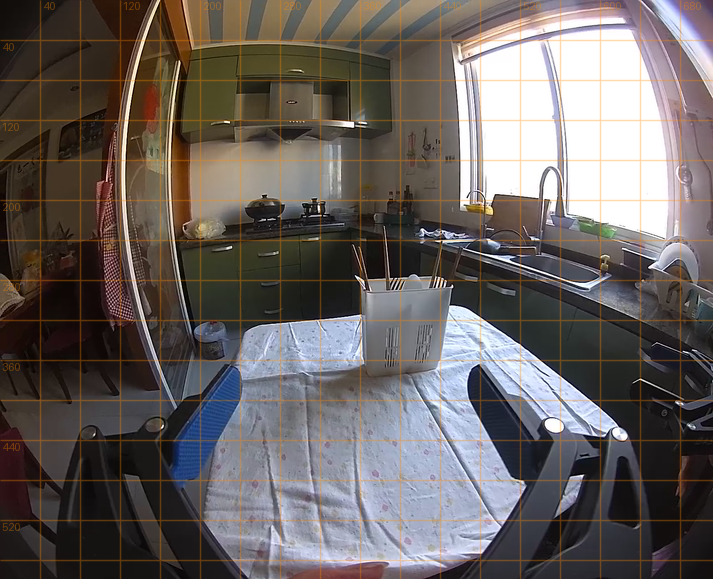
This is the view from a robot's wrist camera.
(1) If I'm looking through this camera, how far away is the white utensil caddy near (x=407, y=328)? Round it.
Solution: roughly 43 cm
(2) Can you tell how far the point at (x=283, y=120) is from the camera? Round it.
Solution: roughly 169 cm
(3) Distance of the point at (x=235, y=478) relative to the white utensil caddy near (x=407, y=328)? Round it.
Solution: roughly 33 cm
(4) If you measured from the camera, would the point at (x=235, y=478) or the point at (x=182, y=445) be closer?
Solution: the point at (x=182, y=445)
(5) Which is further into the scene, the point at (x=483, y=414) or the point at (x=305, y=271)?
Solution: the point at (x=305, y=271)
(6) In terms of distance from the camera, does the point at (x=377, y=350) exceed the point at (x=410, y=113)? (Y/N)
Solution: N
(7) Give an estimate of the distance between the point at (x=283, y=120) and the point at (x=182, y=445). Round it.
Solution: roughly 215 cm
